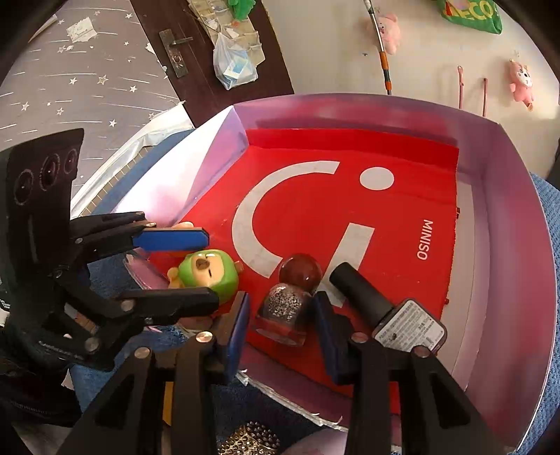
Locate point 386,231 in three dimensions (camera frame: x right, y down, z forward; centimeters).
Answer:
(7.7, -0.9, 14.4)

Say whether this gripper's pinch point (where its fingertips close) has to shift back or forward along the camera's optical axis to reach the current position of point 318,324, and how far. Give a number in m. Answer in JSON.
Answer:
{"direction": "back", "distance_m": 0.033}

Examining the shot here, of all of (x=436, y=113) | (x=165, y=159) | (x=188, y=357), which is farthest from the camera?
(x=165, y=159)

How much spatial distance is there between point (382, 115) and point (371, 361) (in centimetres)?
19.9

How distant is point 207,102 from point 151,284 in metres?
0.946

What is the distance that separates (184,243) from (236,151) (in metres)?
0.177

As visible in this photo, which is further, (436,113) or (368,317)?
(436,113)

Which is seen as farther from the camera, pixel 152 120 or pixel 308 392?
pixel 152 120

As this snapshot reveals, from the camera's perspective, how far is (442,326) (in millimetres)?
78

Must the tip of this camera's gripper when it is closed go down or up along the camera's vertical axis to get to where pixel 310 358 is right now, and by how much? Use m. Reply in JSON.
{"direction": "down", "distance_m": 0.031}

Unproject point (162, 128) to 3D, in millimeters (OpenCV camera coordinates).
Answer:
(-429, -415, 613)

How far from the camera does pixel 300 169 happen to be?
216 millimetres

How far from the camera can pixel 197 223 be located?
0.214m

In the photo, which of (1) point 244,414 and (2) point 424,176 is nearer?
(1) point 244,414

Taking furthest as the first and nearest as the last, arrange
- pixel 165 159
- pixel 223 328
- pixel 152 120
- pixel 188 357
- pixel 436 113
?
1. pixel 152 120
2. pixel 165 159
3. pixel 436 113
4. pixel 223 328
5. pixel 188 357

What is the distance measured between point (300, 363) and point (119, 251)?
5.82 inches

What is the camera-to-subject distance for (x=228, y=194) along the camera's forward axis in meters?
0.228

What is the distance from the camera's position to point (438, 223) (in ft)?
0.424

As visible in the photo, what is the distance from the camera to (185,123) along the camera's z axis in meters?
0.680

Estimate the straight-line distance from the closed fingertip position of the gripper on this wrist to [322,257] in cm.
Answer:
4.4

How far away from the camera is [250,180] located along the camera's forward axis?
23.2 cm

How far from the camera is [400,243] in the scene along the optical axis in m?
0.134

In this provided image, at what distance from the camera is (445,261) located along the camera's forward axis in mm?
113

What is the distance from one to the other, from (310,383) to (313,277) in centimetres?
6.2

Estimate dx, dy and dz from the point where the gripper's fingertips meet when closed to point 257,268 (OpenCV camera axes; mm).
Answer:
(-19, -17, 31)

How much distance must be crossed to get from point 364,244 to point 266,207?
96 mm

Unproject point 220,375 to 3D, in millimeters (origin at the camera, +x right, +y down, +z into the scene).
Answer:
(-22, 48, 64)
